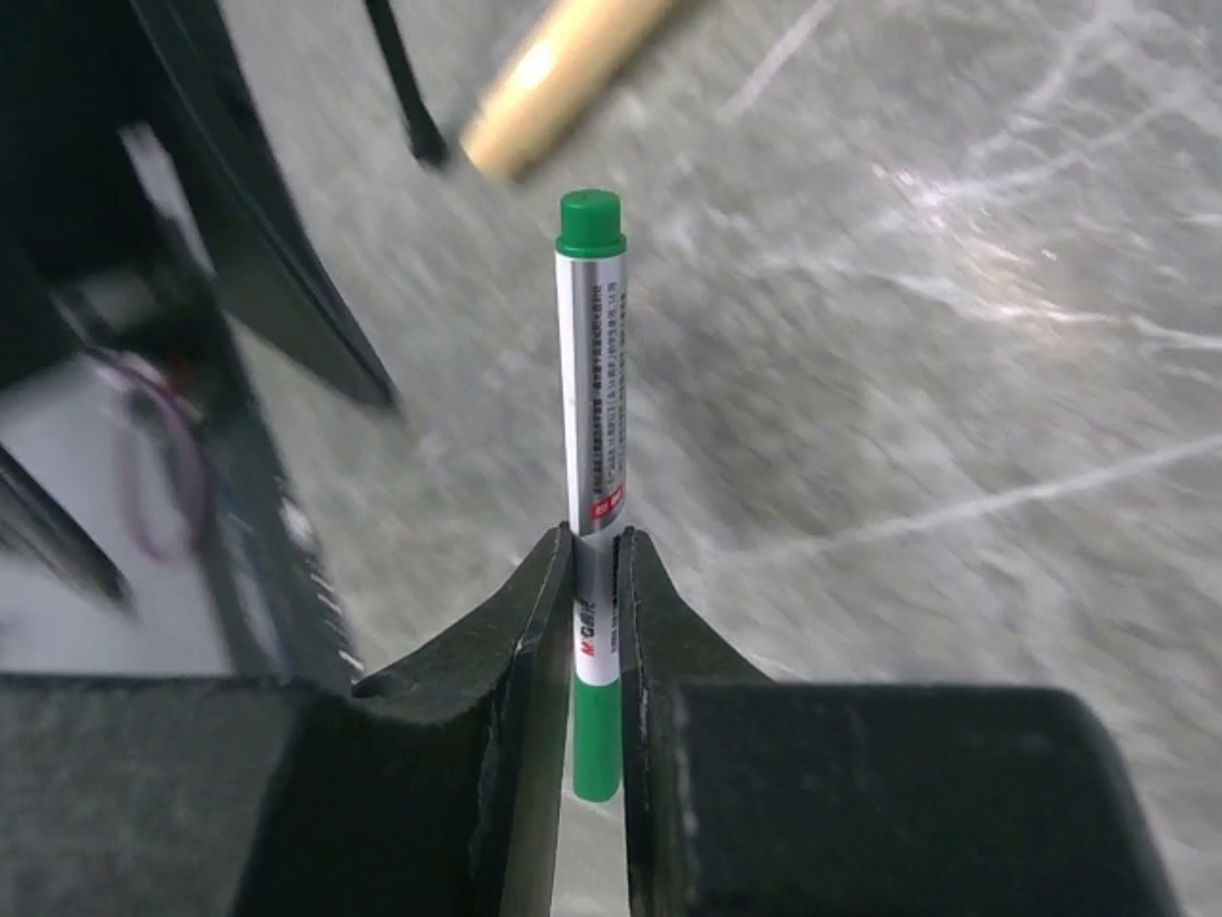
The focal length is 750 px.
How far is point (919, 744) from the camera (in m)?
0.034
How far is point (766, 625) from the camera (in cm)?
28.5
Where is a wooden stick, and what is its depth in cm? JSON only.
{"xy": [564, 73], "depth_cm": 33.0}
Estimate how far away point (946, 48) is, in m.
0.259
